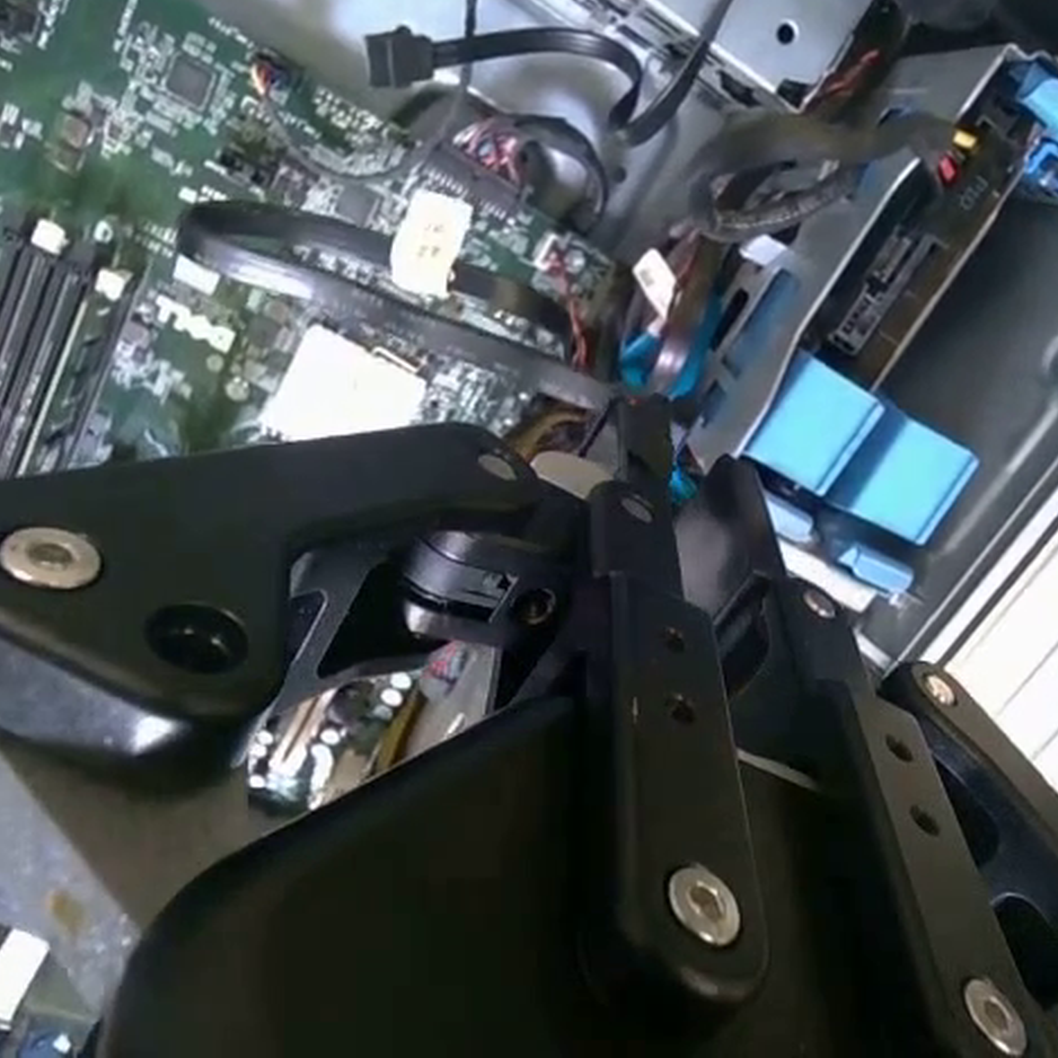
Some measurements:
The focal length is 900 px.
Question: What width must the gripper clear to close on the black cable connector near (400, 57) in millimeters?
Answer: 19 millimeters

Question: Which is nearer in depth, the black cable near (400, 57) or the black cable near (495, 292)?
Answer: the black cable near (495, 292)

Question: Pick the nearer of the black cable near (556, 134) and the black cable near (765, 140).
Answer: the black cable near (765, 140)

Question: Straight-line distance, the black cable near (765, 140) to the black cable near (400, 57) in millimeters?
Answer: 155 millimeters

